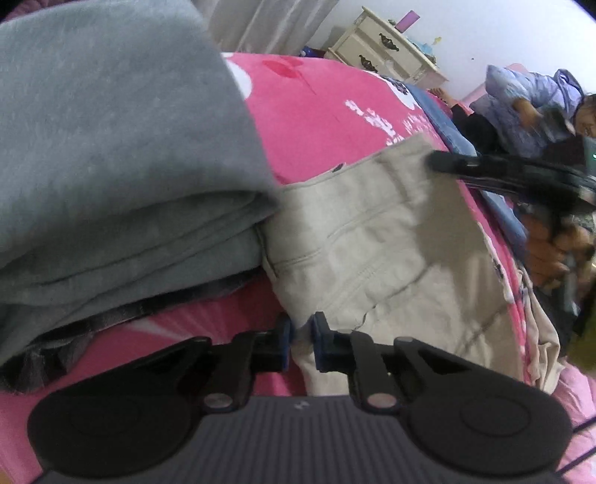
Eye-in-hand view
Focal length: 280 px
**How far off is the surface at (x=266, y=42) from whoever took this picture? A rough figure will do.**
Depth: 111 cm.

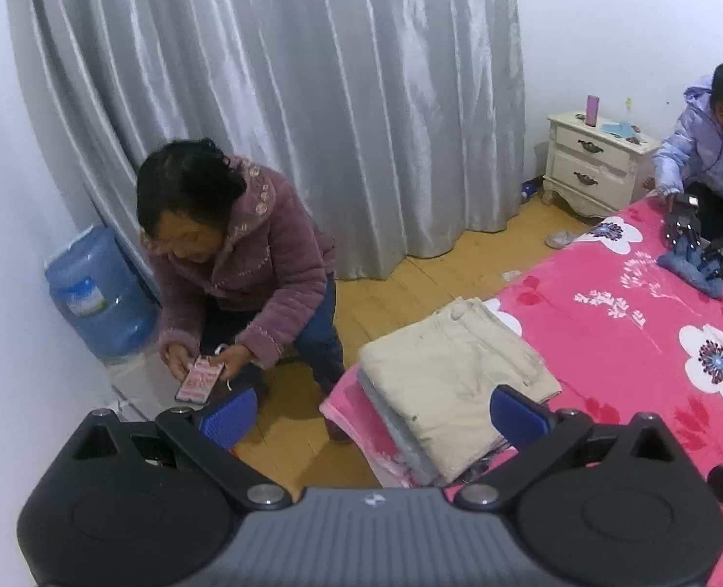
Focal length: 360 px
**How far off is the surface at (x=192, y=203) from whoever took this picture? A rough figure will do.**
Depth: 57 cm.

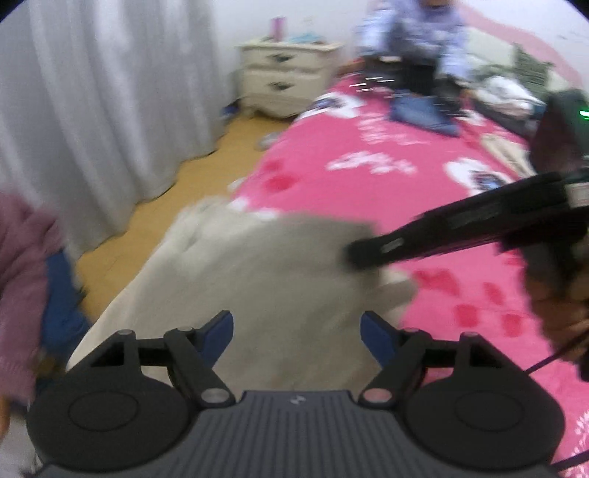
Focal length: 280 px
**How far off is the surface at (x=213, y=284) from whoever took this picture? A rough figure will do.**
Depth: 22 cm.

